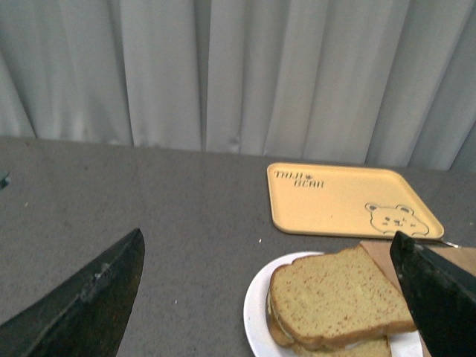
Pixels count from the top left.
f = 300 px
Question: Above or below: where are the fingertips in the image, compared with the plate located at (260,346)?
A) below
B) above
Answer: B

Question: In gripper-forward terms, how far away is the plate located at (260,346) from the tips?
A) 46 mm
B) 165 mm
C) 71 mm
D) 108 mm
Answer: D

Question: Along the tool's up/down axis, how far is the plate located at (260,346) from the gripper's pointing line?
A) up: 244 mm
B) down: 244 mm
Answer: B

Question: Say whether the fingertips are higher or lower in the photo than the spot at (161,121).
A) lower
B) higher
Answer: A

